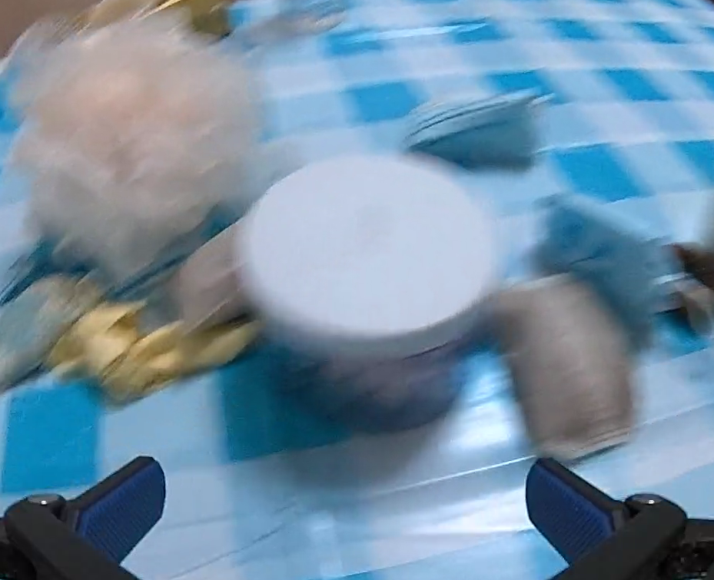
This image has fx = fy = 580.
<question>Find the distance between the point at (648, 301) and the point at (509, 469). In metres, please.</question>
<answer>Roughly 0.103 m in a straight line.</answer>
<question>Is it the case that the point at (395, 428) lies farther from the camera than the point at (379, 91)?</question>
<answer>No</answer>
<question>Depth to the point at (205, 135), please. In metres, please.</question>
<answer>I'd say 0.269 m.</answer>
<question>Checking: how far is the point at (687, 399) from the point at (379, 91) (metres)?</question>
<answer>Estimated: 0.308 m.</answer>
